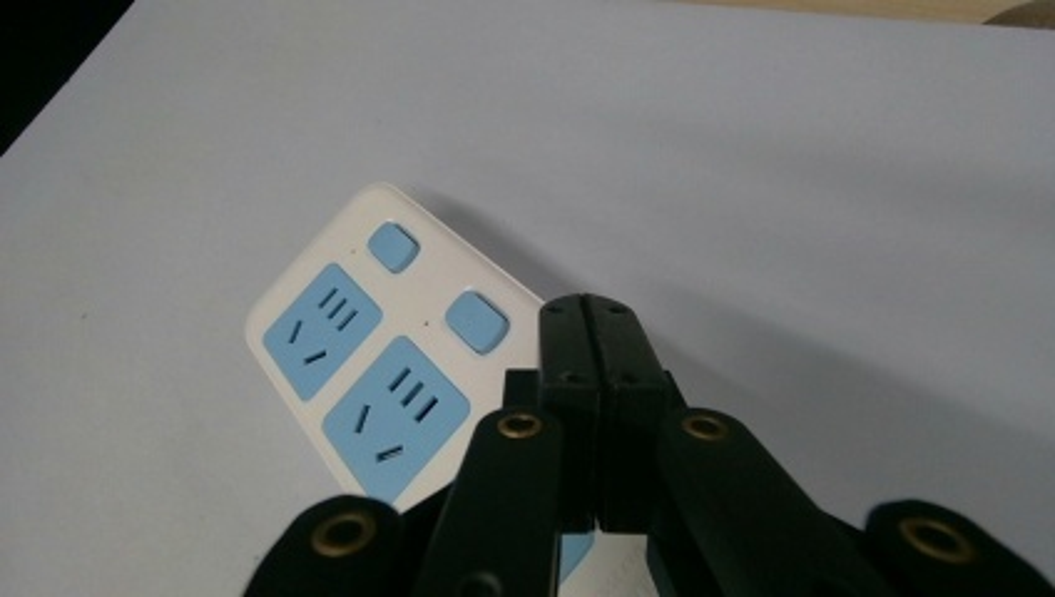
[request] Teleop here, how wide is the blue switch button at column 478, row 322 so I can set the jaws, in centimetres?
[reply] 1.1 centimeters
[request] Estimate the distance from the camera to the blue switch button at column 478, row 322. Report lengths in centimetres.
[reply] 14.2 centimeters
